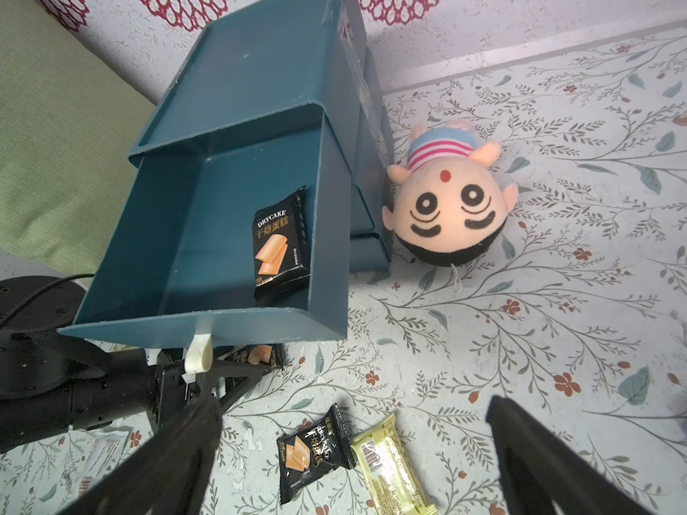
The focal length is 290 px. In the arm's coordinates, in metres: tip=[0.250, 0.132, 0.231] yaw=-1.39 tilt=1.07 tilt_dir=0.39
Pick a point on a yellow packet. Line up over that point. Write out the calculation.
Yellow packet: pixel (395, 490)
Where the gripper would land: (437, 439)
Gap right in the picture ≈ -0.040 m
Gap up in the picture ≈ -0.037 m
Picture right, in the arm's axes = (cos(yaw), sin(yaw)) = (cos(-1.39), sin(-1.39)) = (0.180, -0.984)
Picture up, in the arm's axes = (-sin(yaw), cos(yaw)) = (0.984, 0.180)
Move = gap right × picture right + gap up × picture up = -0.040 × (0.180, -0.984) + (-0.037) × (0.984, 0.180) = (-0.044, 0.033) m
New position = tip + move = (0.250, 0.132) + (-0.044, 0.033) = (0.206, 0.165) m
Length of the move = √((-0.044)² + 0.033²) = 0.055 m
Lined up before the move (within 0.02 m)? 0.055 ≥ 0.02, so no
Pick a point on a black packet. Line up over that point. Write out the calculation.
Black packet: pixel (326, 440)
Where the gripper would land: (437, 439)
Gap right in the picture ≈ -0.105 m
Gap up in the picture ≈ -0.002 m
Picture right, in the arm's axes = (cos(yaw), sin(yaw)) = (cos(-1.39), sin(-1.39)) = (0.180, -0.984)
Picture up, in the arm's axes = (-sin(yaw), cos(yaw)) = (0.984, 0.180)
Move = gap right × picture right + gap up × picture up = -0.105 × (0.180, -0.984) + (-0.002) × (0.984, 0.180) = (-0.021, 0.103) m
New position = tip + move = (0.250, 0.132) + (-0.021, 0.103) = (0.229, 0.235) m
Length of the move = √((-0.021)² + 0.103²) = 0.105 m
Lined up before the move (within 0.02 m)? 0.105 ≥ 0.02, so no
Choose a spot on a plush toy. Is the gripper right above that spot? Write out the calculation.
Plush toy: pixel (452, 206)
Where the gripper would land: (437, 439)
Gap right in the picture ≈ 0.051 m
Gap up in the picture ≈ 0.179 m
Picture right, in the arm's axes = (cos(yaw), sin(yaw)) = (cos(-1.39), sin(-1.39)) = (0.180, -0.984)
Picture up, in the arm's axes = (-sin(yaw), cos(yaw)) = (0.984, 0.180)
Move = gap right × picture right + gap up × picture up = 0.051 × (0.180, -0.984) + 0.179 × (0.984, 0.180) = (0.185, -0.018) m
New position = tip + move = (0.250, 0.132) + (0.185, -0.018) = (0.435, 0.114) m
Length of the move = √(0.185² + (-0.018)²) = 0.186 m
Lined up (within 0.02 m)? 0.186 ≥ 0.02, so no
